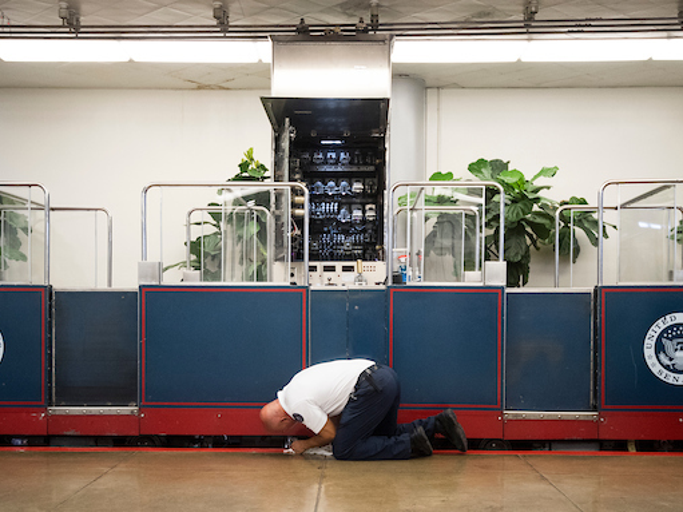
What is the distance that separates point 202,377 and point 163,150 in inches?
248

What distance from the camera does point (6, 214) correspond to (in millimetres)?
6406

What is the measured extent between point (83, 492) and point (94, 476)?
0.35m

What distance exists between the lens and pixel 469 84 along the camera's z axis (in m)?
9.89

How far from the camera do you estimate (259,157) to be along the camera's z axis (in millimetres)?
10088

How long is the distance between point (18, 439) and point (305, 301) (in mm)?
2632

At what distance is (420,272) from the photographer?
229 inches

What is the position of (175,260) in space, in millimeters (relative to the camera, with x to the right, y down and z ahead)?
(-2777, 67, 10086)

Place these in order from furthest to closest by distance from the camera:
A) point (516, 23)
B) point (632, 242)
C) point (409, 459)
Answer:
point (516, 23)
point (632, 242)
point (409, 459)

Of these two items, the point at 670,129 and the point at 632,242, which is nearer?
the point at 632,242

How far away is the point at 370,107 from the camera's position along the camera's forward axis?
6728 mm

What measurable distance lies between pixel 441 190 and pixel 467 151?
296 cm

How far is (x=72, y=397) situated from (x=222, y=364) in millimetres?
1293

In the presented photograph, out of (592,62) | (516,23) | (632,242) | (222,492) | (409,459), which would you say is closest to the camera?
(222,492)

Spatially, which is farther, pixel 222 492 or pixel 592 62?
pixel 592 62

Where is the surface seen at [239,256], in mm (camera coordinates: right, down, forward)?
(-971, 0, 5764)

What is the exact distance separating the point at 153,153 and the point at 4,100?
103 inches

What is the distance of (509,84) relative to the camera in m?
9.86

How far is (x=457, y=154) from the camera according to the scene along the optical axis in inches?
396

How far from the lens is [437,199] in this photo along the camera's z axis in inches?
294

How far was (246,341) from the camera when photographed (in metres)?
4.76

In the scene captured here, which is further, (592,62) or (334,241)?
(592,62)

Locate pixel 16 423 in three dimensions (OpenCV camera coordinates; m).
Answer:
(-2.60, 1.34, 4.79)
